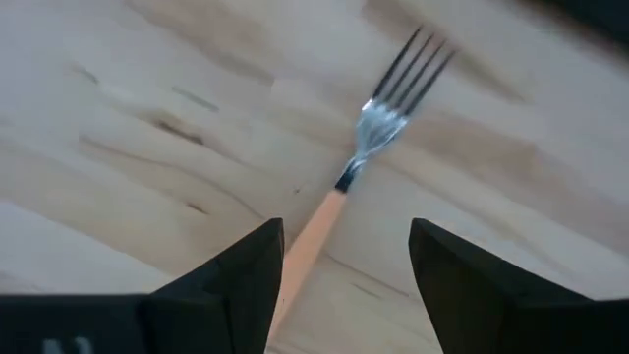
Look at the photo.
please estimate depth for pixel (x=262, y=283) ~7.9 cm
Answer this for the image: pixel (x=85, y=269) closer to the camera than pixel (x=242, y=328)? no
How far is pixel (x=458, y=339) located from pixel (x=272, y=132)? ~13.6 cm
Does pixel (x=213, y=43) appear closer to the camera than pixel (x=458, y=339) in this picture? no
